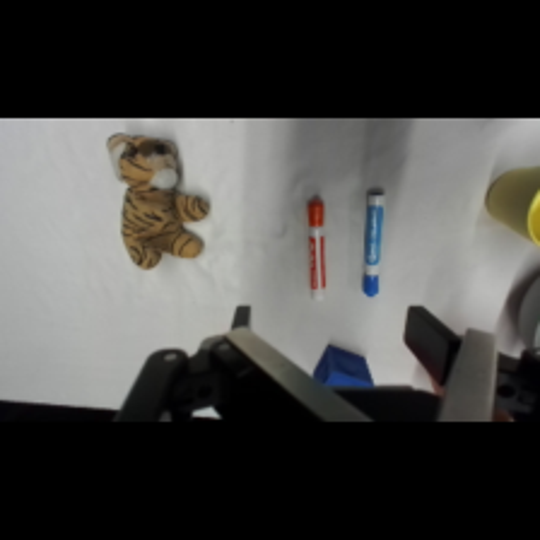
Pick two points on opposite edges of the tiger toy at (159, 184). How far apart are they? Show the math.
Physical size ~ 13.3 cm
Edge pixels: (151, 137), (171, 254)
Size in the image = sqrt((171 - 151)**2 + (254 - 137)**2) = 119 px
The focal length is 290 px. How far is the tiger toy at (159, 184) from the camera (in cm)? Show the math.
Distance = focal length * physical size / size in the image = 290 * 13.3 / 119 = 32.4 cm
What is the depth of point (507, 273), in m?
0.36
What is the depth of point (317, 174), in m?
0.34
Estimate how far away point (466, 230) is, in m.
0.35
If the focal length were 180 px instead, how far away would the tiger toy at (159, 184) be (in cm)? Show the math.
Distance = focal length * physical size / size in the image = 180 * 13.3 / 119 = 20.1 cm
